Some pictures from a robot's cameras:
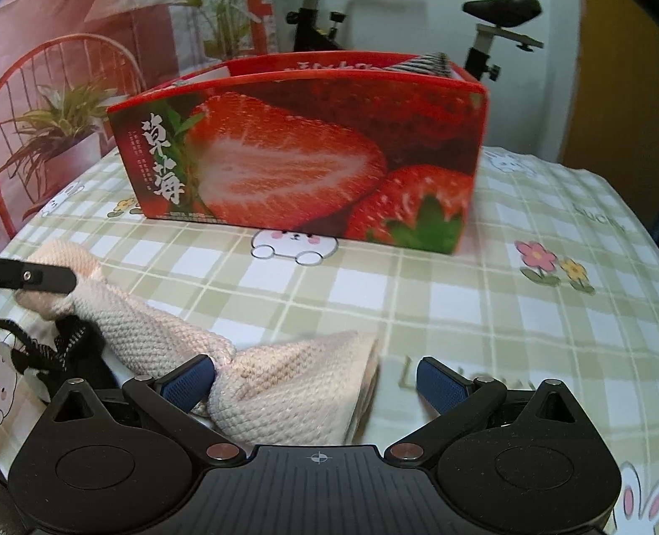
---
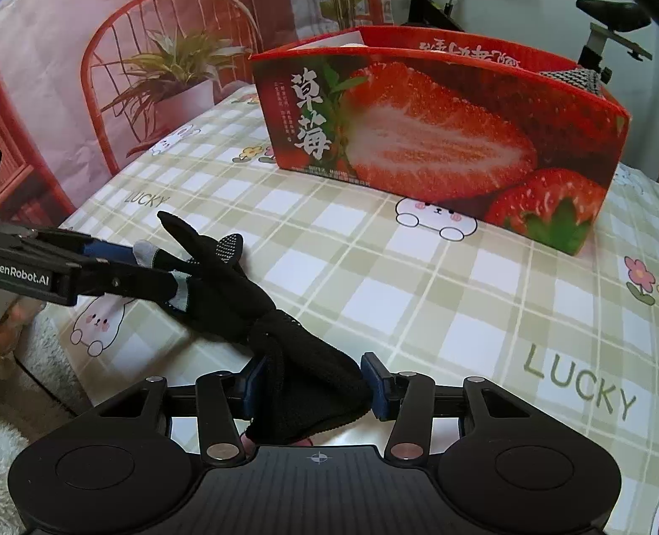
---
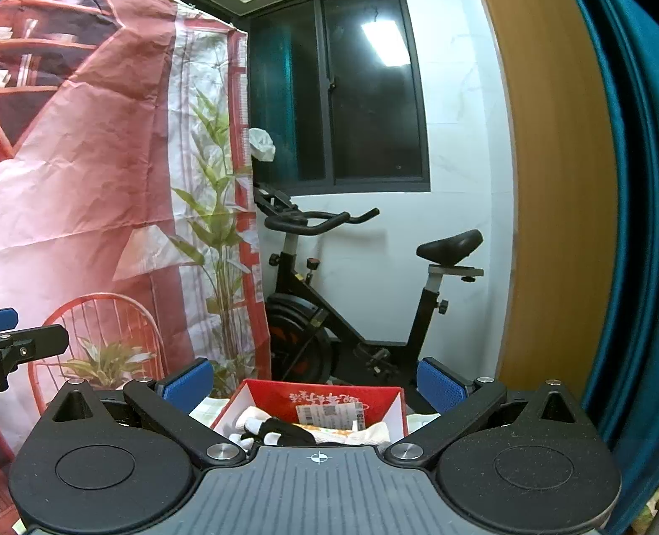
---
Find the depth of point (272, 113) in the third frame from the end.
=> 186 mm
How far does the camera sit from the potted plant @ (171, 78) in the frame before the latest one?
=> 497 mm
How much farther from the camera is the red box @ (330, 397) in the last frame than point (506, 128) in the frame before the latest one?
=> 384 mm
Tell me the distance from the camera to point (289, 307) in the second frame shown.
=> 206 mm
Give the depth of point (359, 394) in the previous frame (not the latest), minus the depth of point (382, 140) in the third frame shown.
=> -1323 mm
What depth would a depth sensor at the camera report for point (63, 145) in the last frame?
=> 462 mm
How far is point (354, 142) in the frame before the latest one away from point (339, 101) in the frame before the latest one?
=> 38 mm
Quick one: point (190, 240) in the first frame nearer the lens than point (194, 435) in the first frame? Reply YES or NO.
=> NO
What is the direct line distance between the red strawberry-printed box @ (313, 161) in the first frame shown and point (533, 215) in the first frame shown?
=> 231 mm
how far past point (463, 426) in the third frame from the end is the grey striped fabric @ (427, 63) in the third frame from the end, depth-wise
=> 89 mm
